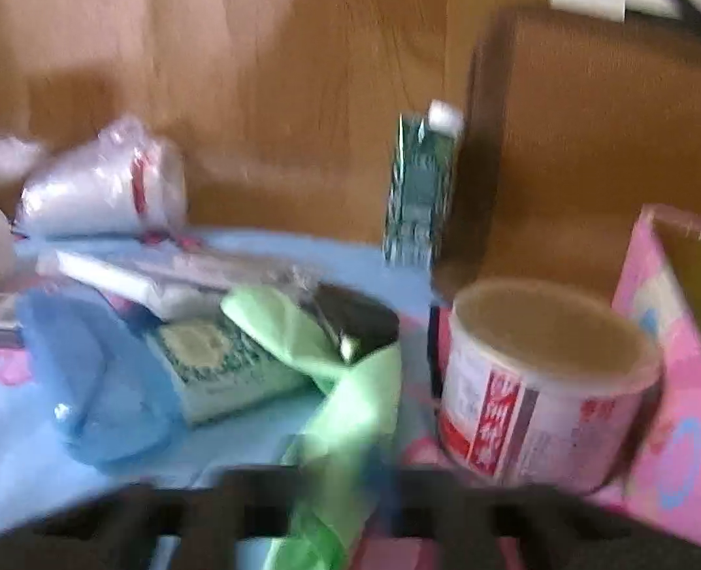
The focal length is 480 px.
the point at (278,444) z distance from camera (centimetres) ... 18.3
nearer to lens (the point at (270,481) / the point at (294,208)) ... point at (270,481)
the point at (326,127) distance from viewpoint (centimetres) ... 43.4
